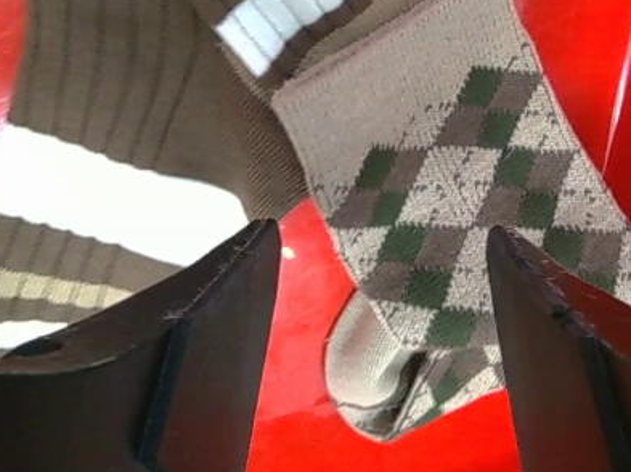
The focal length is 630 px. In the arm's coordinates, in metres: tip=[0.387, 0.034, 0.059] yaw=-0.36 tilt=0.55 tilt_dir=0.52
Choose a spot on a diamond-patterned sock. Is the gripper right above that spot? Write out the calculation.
Diamond-patterned sock: pixel (453, 175)
Going straight down, the gripper lands at: (358, 208)
Gap right in the picture ≈ 0.029 m
Gap up in the picture ≈ 0.003 m
Picture right, in the arm's axes = (cos(yaw), sin(yaw)) = (cos(-0.36), sin(-0.36)) = (0.936, -0.352)
Picture up, in the arm's axes = (-sin(yaw), cos(yaw)) = (0.352, 0.936)
Move = gap right × picture right + gap up × picture up = 0.029 × (0.936, -0.352) + 0.003 × (0.352, 0.936) = (0.028, -0.007) m
New position = tip + move = (0.387, 0.034) + (0.028, -0.007) = (0.415, 0.027) m
Distance to move = √(0.028² + (-0.007)²) = 0.029 m
Lined up (within 0.02 m)? 0.029 ≥ 0.02, so no
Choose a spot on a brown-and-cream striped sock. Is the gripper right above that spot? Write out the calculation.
Brown-and-cream striped sock: pixel (150, 13)
Going straight down, the gripper lands at: (358, 208)
Gap right in the picture ≈ -0.045 m
Gap up in the picture ≈ 0.051 m
Picture right, in the arm's axes = (cos(yaw), sin(yaw)) = (cos(-0.36), sin(-0.36)) = (0.936, -0.352)
Picture up, in the arm's axes = (-sin(yaw), cos(yaw)) = (0.352, 0.936)
Move = gap right × picture right + gap up × picture up = -0.045 × (0.936, -0.352) + 0.051 × (0.352, 0.936) = (-0.024, 0.064) m
New position = tip + move = (0.387, 0.034) + (-0.024, 0.064) = (0.363, 0.098) m
Distance to move = √((-0.024)² + 0.064²) = 0.068 m
Lined up (within 0.02 m)? 0.068 ≥ 0.02, so no
